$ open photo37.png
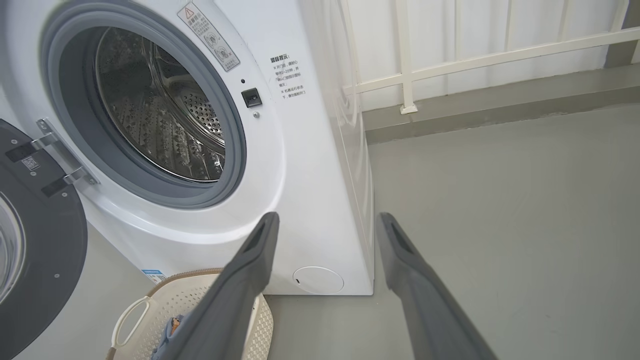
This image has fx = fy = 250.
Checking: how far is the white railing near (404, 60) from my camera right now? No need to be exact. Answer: Roughly 92cm from the viewpoint.
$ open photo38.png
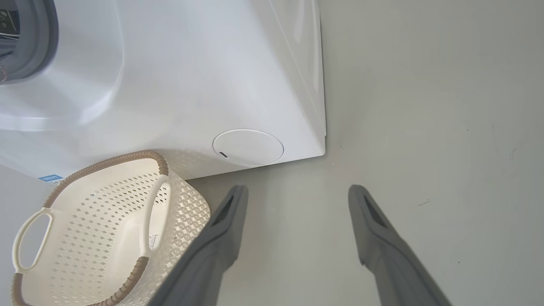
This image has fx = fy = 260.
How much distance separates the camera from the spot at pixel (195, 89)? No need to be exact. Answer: Roughly 28cm from the viewpoint.
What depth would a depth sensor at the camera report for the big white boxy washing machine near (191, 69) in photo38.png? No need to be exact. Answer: The big white boxy washing machine near (191, 69) in photo38.png sits about 26cm away.
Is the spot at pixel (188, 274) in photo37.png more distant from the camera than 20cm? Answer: yes
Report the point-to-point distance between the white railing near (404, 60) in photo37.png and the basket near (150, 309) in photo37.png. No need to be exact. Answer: Approximately 109cm.
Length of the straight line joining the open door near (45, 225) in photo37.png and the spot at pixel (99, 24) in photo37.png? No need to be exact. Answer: Just about 35cm.
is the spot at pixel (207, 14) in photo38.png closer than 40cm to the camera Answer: yes
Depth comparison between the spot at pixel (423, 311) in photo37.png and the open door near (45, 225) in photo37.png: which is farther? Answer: That's the open door near (45, 225) in photo37.png.
